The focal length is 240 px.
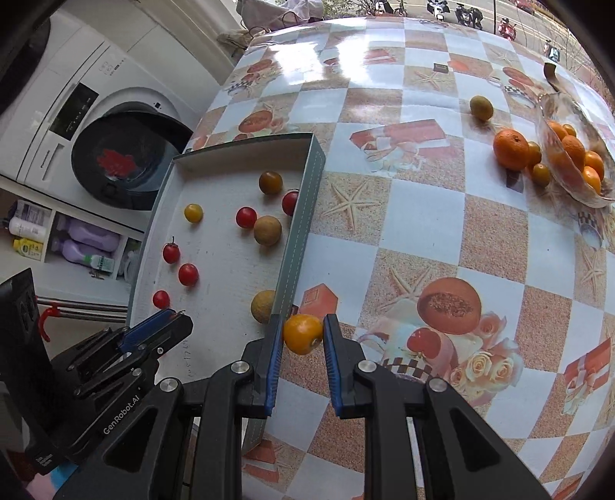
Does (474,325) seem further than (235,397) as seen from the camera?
Yes

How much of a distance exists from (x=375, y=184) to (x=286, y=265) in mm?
104

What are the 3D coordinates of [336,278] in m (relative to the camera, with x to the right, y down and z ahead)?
(0.028, 0.013, 0.187)

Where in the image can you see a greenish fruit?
[481, 107]

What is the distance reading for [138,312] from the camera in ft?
0.833

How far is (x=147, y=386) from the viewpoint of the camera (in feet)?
0.340

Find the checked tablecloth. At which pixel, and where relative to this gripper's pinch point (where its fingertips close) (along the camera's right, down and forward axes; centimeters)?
[422,214], offset (9.6, -7.5, 4.0)

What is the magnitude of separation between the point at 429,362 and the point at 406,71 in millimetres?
318

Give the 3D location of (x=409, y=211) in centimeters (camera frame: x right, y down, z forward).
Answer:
(8.7, -4.2, 17.4)

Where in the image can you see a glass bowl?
(553,104)

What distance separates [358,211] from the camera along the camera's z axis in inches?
7.52

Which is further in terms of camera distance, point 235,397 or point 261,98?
point 261,98

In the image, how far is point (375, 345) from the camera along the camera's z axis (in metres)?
0.164

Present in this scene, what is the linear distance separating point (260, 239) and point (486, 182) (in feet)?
0.679

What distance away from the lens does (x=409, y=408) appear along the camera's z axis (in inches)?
2.48

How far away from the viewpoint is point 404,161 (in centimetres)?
18.3

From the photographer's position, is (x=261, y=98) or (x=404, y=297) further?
(x=261, y=98)

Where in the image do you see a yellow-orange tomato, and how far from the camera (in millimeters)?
[302, 334], 115 millimeters

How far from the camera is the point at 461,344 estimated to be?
13.8cm

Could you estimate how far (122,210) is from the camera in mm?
725

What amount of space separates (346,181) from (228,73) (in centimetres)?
106.6
